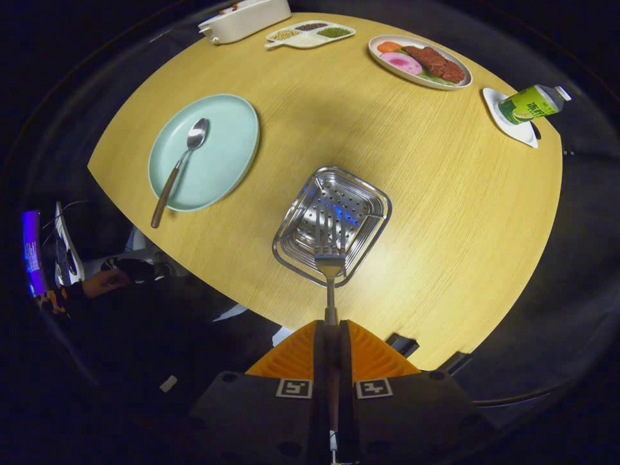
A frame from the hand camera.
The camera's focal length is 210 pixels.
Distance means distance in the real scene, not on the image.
Tell me how far it is between the spot at pixel (473, 305) and the spot at pixel (471, 135).
13 in
Tell me how far it is between the spot at pixel (304, 259) and the spot at pixel (424, 253).
6 in
Tell me how far it is between the spot at pixel (425, 343) and the spot at pixel (272, 292).
11 in
Find the distance between the spot at pixel (304, 259) and the camera.
10 in
What distance is the spot at pixel (425, 343) from the camera at?
10 in
What's the camera's distance to the spot at pixel (471, 135)?
9 in
